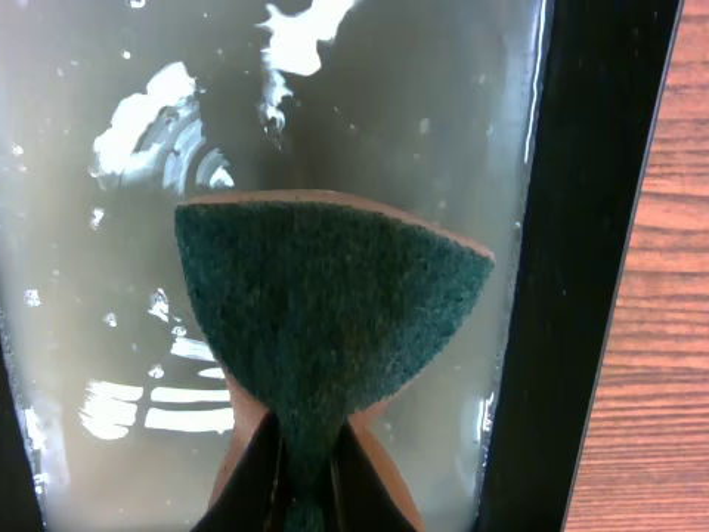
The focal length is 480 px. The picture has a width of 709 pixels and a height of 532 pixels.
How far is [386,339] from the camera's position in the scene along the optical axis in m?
0.09

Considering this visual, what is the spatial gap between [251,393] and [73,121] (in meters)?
0.10

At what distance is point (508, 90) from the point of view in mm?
152

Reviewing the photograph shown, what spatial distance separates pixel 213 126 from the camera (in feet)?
0.45

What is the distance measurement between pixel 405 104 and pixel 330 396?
98mm

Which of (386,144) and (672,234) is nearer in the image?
(386,144)

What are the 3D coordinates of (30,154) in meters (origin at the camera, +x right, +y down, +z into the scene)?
(-0.095, -0.033, 0.130)

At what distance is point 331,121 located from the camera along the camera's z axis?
145 millimetres

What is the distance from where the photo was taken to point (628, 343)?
7.63 inches

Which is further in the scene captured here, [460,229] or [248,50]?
[460,229]

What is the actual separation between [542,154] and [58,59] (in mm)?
145

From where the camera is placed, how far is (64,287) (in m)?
0.14

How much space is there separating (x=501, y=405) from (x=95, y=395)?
0.15 m

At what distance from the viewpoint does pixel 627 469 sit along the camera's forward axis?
0.21m

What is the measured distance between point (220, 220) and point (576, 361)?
11.4cm

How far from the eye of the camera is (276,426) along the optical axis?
0.275 ft

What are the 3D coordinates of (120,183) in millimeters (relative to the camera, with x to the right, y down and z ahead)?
(-71, -25, 138)

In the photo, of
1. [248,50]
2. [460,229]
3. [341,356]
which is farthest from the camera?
[460,229]

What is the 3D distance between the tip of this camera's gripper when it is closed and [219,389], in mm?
83

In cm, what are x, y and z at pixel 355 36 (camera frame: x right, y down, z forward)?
(0.0, -6.6, 13.8)

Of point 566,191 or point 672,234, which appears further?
point 672,234

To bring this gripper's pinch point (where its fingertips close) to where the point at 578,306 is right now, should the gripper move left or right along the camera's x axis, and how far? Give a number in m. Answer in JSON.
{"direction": "right", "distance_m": 0.075}

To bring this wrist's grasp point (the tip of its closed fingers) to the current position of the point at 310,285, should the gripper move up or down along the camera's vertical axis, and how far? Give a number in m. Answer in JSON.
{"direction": "up", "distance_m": 0.031}

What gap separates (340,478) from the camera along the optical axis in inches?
2.72

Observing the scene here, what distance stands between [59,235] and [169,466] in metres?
0.09

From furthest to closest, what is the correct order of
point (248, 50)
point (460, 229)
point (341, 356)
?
point (460, 229) > point (248, 50) > point (341, 356)

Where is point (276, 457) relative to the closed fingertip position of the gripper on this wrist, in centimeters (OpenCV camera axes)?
(-0.2, -0.3, -1.6)
